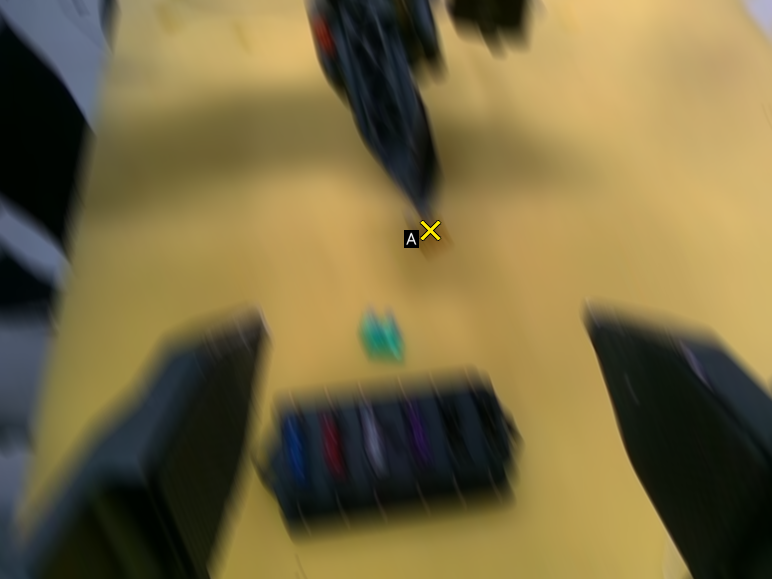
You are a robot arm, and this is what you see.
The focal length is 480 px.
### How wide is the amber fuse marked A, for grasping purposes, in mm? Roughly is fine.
The breadth of the amber fuse marked A is about 18 mm.

